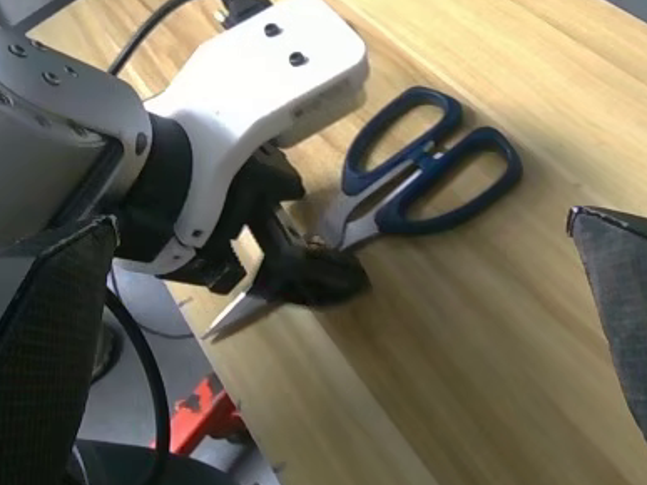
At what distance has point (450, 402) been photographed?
0.945 ft

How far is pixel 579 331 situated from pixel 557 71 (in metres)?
0.145

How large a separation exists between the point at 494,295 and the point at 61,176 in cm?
19.7

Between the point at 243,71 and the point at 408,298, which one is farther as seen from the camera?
the point at 408,298

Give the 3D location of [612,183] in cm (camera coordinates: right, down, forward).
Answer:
(13.5, -2.8, 31.4)

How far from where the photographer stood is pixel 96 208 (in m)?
0.204

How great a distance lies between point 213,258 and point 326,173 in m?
0.124

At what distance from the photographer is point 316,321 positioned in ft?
1.048

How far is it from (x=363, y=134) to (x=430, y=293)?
10.0cm

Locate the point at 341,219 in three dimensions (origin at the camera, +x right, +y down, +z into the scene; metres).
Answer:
(0.009, -0.012, 0.340)

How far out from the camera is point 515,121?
344 mm

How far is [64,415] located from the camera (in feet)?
0.268

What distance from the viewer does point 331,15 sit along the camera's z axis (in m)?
0.235

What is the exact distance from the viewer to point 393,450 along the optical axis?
11.21 inches

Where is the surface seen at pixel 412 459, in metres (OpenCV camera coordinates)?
(0.036, 0.088, 0.282)

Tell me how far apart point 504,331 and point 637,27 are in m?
0.186

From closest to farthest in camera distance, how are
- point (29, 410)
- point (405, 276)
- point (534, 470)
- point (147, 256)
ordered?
point (29, 410) → point (147, 256) → point (534, 470) → point (405, 276)

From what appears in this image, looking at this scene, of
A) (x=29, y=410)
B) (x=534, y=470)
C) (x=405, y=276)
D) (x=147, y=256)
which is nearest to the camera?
(x=29, y=410)

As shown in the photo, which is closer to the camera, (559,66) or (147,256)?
(147,256)

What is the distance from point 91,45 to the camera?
0.472 metres

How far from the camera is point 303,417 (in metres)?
0.301

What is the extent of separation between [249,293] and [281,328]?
0.165 ft

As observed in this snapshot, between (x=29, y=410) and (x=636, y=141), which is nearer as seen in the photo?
(x=29, y=410)
